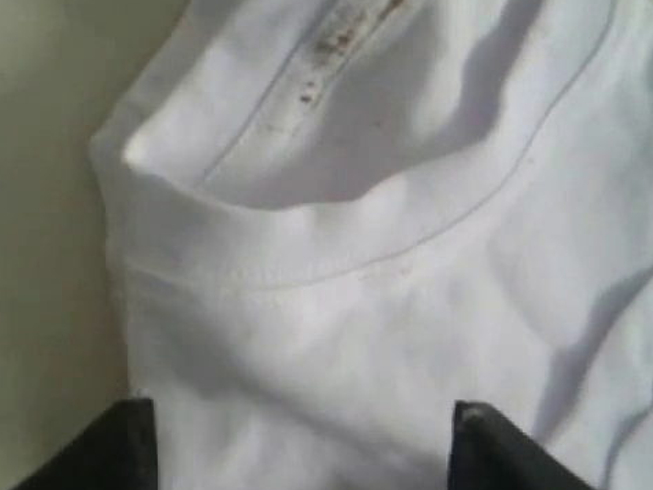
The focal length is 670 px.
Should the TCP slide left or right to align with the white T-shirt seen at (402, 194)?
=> right
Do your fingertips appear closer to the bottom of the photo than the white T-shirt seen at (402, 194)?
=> yes
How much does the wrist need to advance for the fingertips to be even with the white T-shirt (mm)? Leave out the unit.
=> 54
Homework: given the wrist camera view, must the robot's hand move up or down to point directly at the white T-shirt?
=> up
